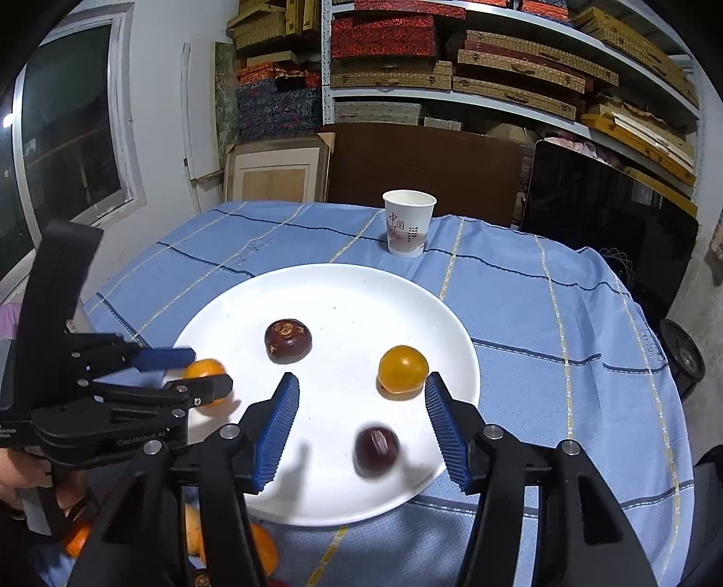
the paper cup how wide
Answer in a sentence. My estimate is 60 mm.
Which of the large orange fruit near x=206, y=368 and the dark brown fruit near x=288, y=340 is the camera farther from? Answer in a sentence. I'd go with the dark brown fruit.
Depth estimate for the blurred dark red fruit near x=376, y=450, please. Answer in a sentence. I'd say 153 mm.
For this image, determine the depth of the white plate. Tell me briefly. About 297 mm from the camera.
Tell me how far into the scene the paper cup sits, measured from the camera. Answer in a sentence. I'd say 352 mm.
